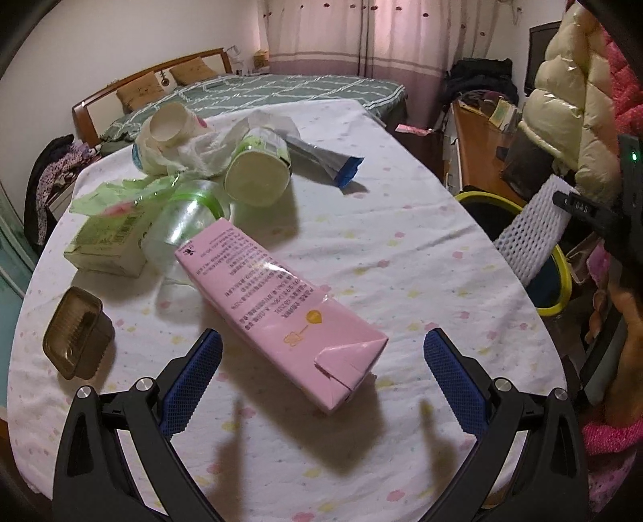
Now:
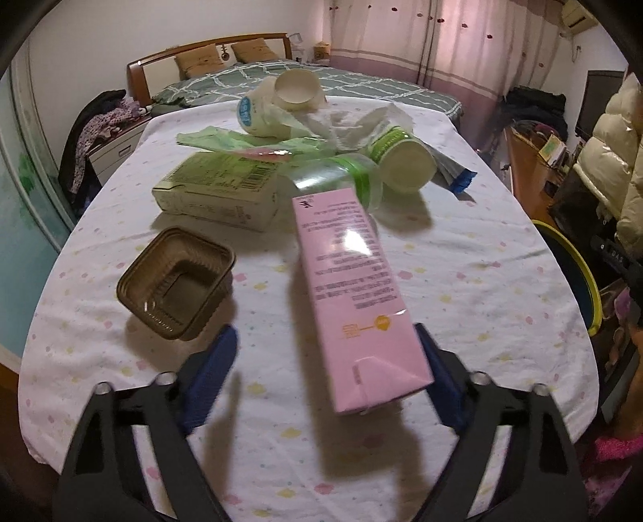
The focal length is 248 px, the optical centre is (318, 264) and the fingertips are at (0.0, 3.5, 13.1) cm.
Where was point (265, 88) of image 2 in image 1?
[144, 132]
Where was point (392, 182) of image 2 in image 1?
[245, 199]
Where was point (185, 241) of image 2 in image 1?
[81, 298]
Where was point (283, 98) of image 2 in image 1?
[156, 138]
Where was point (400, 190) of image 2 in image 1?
[257, 205]
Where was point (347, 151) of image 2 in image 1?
[211, 177]
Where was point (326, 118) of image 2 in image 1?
[191, 148]
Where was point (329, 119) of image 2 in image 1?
[194, 147]
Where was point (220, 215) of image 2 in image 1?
[106, 267]
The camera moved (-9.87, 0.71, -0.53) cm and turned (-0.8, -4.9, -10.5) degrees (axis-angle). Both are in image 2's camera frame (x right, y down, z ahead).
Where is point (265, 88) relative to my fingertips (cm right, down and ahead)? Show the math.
In image 1: (144, 132)
Lens distortion: too large to triangulate
Estimated depth: about 23.3 cm
Right of the camera: about -6.3 cm
Down from the camera: about -20.7 cm
Offset = (right, down, depth) - fingertips = (-6.3, -20.7, 23.3) - (0.0, 3.5, 13.1) = (-6.3, -24.2, 10.2) cm
Between the fingers? no
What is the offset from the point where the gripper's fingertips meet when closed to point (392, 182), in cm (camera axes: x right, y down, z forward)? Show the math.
In image 1: (245, 199)
Lens distortion: too large to triangulate
Estimated depth: about 20.4 cm
Right of the camera: about 6.5 cm
Down from the camera: about -7.3 cm
Offset = (right, down, depth) - fingertips = (6.5, -7.3, 20.4) - (0.0, 3.5, 13.1) = (6.5, -10.8, 7.3) cm
Between the fingers? no
